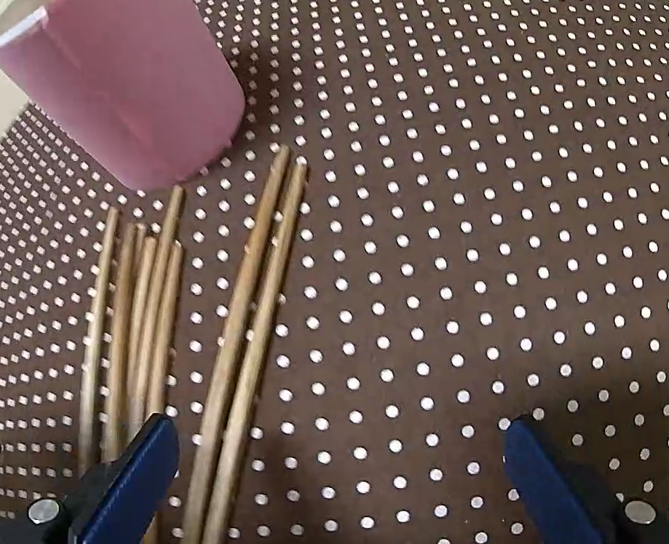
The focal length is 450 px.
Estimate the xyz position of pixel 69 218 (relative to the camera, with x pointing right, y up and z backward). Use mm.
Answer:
(-141, 30, -208)

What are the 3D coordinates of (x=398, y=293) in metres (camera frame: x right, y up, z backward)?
(0.022, -0.007, -0.150)

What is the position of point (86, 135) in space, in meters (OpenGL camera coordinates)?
(-0.103, 0.058, -0.162)

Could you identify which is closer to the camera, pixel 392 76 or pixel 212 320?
pixel 212 320

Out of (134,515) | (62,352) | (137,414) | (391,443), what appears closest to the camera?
(134,515)

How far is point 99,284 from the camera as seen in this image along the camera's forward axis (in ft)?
0.59

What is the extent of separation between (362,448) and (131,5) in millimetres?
168

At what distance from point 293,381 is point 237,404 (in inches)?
0.82

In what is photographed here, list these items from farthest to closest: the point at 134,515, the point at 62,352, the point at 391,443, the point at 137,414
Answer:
1. the point at 62,352
2. the point at 137,414
3. the point at 391,443
4. the point at 134,515

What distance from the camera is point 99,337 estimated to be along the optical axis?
0.17 meters

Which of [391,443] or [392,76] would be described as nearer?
[391,443]

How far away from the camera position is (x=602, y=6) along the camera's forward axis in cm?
18.3

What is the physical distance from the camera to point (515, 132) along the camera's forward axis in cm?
16.4

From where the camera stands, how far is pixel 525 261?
0.14 m

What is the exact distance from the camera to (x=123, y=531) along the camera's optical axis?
0.233 feet

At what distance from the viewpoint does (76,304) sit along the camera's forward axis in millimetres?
184

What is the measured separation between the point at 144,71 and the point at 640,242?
192 mm

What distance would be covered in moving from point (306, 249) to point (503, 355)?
0.08 meters

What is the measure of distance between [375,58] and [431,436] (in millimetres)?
167

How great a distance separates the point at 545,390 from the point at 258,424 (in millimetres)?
96

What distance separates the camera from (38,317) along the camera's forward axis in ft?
0.62

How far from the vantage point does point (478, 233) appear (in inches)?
5.97

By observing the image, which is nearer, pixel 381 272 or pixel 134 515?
pixel 134 515
